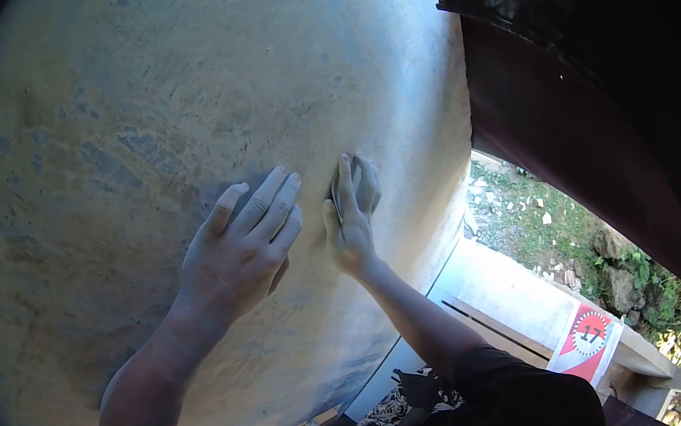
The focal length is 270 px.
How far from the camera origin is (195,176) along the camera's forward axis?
20.3 centimetres

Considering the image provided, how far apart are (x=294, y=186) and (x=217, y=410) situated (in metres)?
0.42

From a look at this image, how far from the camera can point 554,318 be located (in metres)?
0.96

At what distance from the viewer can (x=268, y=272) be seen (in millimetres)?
236

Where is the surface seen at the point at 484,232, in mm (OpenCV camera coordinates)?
(1172, 150, 1962)

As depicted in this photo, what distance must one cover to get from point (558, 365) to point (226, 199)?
5.160ft

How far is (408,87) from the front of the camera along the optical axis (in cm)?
39.2

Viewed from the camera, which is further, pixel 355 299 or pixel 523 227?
pixel 523 227

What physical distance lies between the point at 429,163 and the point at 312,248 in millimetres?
360

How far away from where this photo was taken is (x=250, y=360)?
1.208 ft

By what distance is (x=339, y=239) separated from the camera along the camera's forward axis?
361 mm

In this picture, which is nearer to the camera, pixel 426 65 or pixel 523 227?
pixel 426 65

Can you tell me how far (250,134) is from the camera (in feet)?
0.76

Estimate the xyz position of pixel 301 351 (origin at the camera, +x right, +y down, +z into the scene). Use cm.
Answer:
(-8.5, 28.8, 50.1)

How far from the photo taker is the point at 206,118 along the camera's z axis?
0.625 feet

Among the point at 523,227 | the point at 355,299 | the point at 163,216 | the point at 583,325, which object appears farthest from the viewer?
the point at 523,227

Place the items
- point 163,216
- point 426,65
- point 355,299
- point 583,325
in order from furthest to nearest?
point 583,325 → point 355,299 → point 426,65 → point 163,216

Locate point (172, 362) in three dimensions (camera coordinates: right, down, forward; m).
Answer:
(-0.154, 0.132, 0.178)

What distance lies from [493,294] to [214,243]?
1.40 metres

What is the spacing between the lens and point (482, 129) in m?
0.69

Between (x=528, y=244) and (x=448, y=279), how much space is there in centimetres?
103.2

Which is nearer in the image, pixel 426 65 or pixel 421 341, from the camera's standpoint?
pixel 421 341

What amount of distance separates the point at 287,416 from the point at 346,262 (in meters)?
0.60
